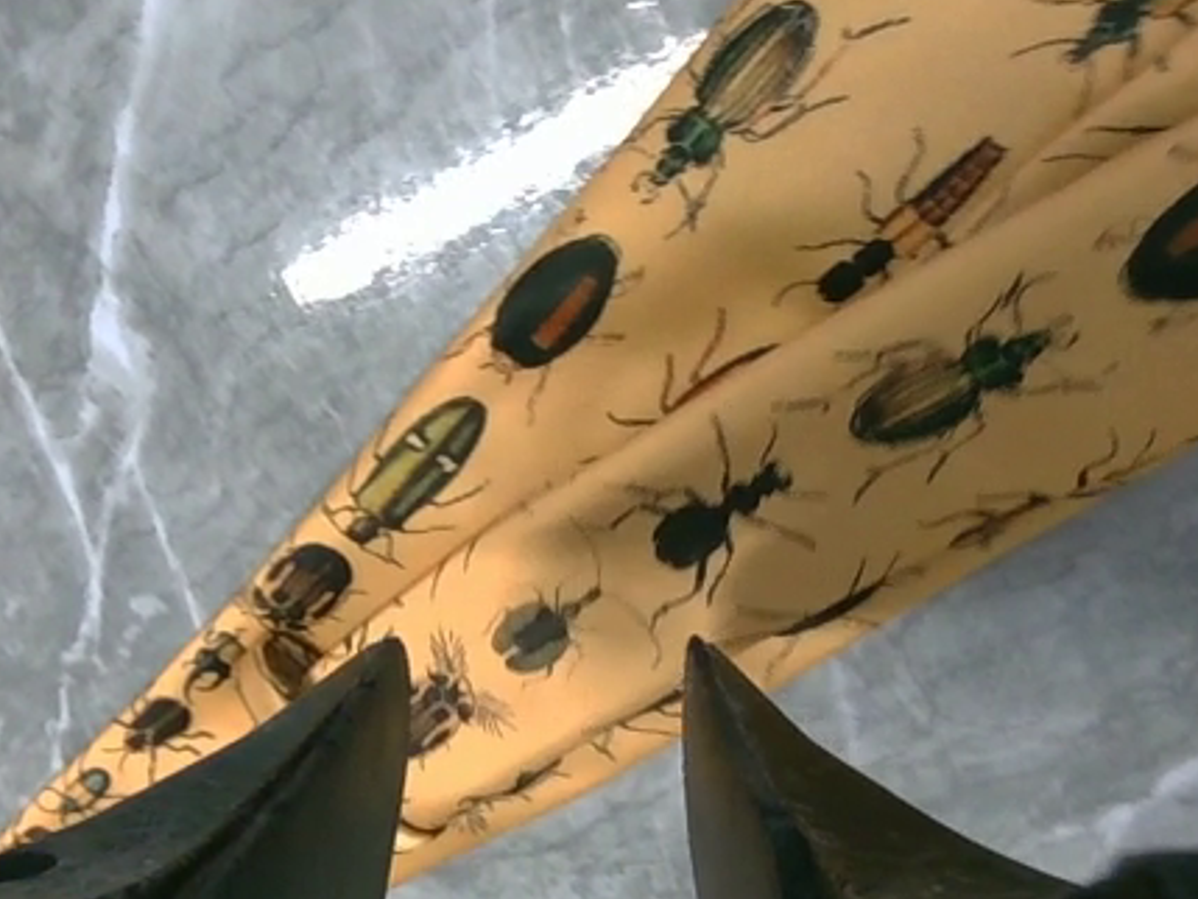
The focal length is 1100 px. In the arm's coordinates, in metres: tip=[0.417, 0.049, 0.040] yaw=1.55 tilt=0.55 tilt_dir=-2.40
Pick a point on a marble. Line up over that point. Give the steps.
Marble: at (107, 185)
Where the gripper would land: (586, 614)
Error right in the image ≈ -0.086 m
Error up in the image ≈ 0.054 m
Image right, in the arm's axes = (cos(yaw), sin(yaw)) = (cos(1.55), sin(1.55)) = (0.021, 1.000)
Image up, in the arm's axes = (-sin(yaw), cos(yaw)) = (-1.000, 0.021)
Move = error right × image right + error up × image up = -0.086 × (0.021, 1.000) + 0.054 × (-1.000, 0.021) = (-0.056, -0.085) m
New position = tip + move = (0.417, 0.049) + (-0.056, -0.085) = (0.361, -0.036) m
Length of the move = √((-0.056)² + (-0.085)²) = 0.102 m
Lined up before moving (within 0.02 m)? 0.102 ≥ 0.02, so no
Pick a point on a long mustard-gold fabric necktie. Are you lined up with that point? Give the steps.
Long mustard-gold fabric necktie: at (1040, 177)
Where the gripper would land: (586, 614)
Error right in the image ≈ 0.051 m
Error up in the image ≈ 0.064 m
Image right, in the arm's axes = (cos(yaw), sin(yaw)) = (cos(1.55), sin(1.55)) = (0.021, 1.000)
Image up, in the arm's axes = (-sin(yaw), cos(yaw)) = (-1.000, 0.021)
Move = error right × image right + error up × image up = 0.051 × (0.021, 1.000) + 0.064 × (-1.000, 0.021) = (-0.063, 0.052) m
New position = tip + move = (0.417, 0.049) + (-0.063, 0.052) = (0.354, 0.101) m
Length of the move = √((-0.063)² + 0.052²) = 0.082 m
Lined up (within 0.02 m)? 0.082 ≥ 0.02, so no
